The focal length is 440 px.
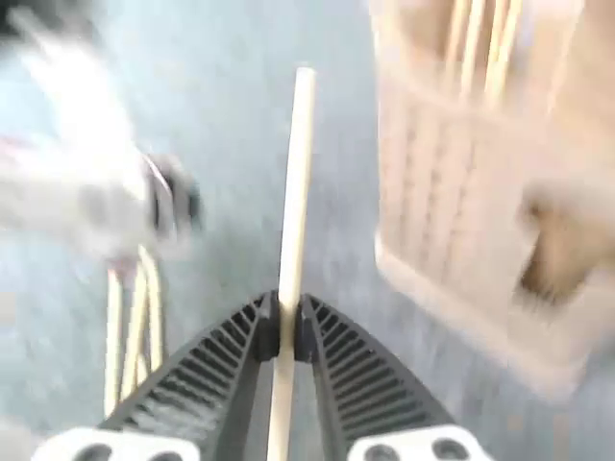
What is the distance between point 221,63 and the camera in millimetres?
492

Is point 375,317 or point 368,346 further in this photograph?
point 375,317

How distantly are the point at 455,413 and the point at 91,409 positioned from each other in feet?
0.727

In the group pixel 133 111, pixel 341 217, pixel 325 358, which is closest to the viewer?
pixel 325 358

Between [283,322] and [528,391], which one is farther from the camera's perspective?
[528,391]

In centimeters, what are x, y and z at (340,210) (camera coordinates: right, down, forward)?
(2.9, -1.2, 34.7)

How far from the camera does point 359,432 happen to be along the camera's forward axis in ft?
0.267

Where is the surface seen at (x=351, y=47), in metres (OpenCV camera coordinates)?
(0.051, -0.194, 0.475)

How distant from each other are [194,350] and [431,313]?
0.217 metres

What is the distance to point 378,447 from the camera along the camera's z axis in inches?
2.95

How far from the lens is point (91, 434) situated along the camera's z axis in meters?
0.073

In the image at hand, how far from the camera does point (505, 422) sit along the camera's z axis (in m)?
0.243

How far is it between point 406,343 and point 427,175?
4.71 inches

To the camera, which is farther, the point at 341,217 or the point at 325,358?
the point at 341,217

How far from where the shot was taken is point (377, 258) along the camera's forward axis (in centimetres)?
31.6

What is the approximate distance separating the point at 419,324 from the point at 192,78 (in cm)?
36.1

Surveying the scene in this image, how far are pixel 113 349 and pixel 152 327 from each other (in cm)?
2.8

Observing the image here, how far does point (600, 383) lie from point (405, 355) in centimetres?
10.9

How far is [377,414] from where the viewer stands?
8.5 centimetres

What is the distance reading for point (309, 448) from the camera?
0.247m

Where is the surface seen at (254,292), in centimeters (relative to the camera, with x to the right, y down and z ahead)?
(-3.6, 4.8, 31.2)

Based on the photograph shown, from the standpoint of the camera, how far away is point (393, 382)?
9.3 cm

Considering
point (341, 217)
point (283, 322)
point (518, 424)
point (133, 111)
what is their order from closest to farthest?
1. point (283, 322)
2. point (518, 424)
3. point (341, 217)
4. point (133, 111)
